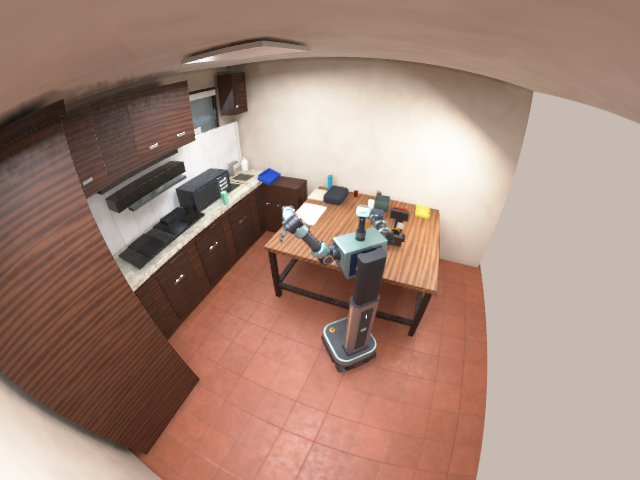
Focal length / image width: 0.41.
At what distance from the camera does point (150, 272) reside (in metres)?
2.101

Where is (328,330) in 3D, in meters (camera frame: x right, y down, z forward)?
(0.082, 0.868, 2.395)

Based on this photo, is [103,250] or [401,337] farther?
[401,337]

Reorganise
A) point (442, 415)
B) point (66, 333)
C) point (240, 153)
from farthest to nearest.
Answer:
1. point (240, 153)
2. point (442, 415)
3. point (66, 333)

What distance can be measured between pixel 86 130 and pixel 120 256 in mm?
1335

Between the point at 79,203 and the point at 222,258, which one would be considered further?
the point at 222,258

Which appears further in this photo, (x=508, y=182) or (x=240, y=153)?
(x=240, y=153)

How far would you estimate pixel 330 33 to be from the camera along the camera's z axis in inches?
36.54

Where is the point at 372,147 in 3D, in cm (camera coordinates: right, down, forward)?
(65.6, -115.6, 307.3)

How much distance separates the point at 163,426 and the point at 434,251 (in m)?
3.167

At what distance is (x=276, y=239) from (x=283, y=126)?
5.589 feet

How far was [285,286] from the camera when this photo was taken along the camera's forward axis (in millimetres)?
2902

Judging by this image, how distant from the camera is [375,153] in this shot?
310.3cm

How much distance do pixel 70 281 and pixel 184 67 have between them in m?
2.088

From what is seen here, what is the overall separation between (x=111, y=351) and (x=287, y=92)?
11.017 feet

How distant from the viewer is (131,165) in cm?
189.7

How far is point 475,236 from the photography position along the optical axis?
10.355 ft

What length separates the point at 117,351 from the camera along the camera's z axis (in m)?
1.231

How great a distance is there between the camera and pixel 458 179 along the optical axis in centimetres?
284.8

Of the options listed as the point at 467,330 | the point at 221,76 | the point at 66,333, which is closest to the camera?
the point at 66,333

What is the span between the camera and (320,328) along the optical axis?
2.698 m

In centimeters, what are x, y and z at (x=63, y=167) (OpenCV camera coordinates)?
(-121.7, -34.4, 77.1)

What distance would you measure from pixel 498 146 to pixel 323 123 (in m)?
2.197
